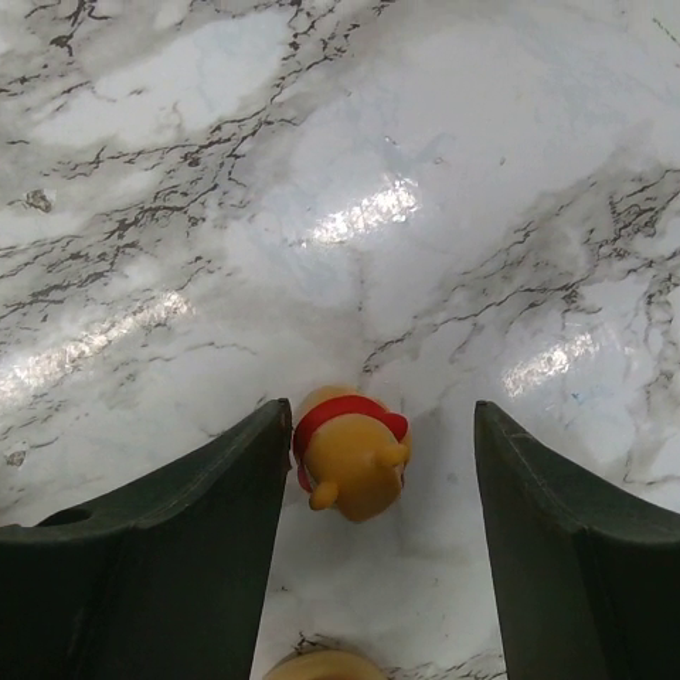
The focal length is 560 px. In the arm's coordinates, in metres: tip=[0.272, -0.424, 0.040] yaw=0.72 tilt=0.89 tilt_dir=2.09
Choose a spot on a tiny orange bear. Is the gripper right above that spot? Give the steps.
Tiny orange bear: at (352, 445)
Going straight down, the gripper lands at: (380, 416)
Error right in the image ≈ -0.011 m
Error up in the image ≈ -0.002 m
Image right, in the arm's axes = (cos(yaw), sin(yaw)) = (cos(0.72), sin(0.72)) = (0.752, 0.659)
Image up, in the arm's axes = (-sin(yaw), cos(yaw)) = (-0.659, 0.752)
Move = error right · image right + error up · image up = -0.011 · (0.752, 0.659) + (-0.002) · (-0.659, 0.752) = (-0.007, -0.009) m
Goal = tip + move = (0.272, -0.424) + (-0.007, -0.009) = (0.265, -0.433) m
Length of the move = √((-0.007)² + (-0.009)²) = 0.011 m
Lined up (within 0.02 m)? 0.011 < 0.02, so yes
